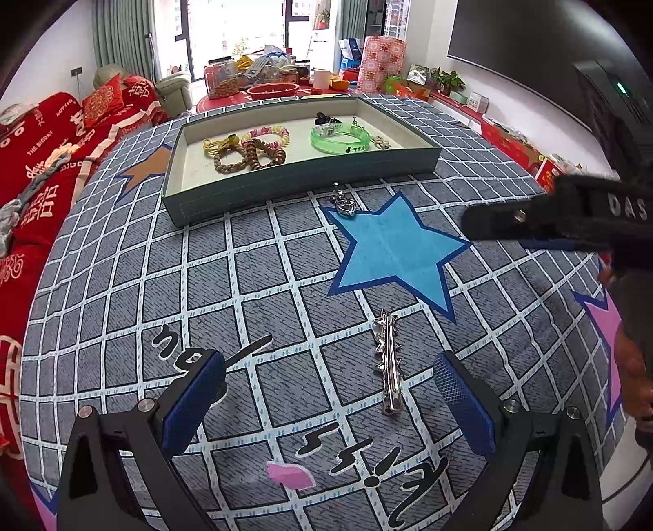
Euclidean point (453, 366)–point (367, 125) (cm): 37.4
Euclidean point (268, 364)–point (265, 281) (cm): 5.8
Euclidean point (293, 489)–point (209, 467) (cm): 4.7
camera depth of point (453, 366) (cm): 9.1
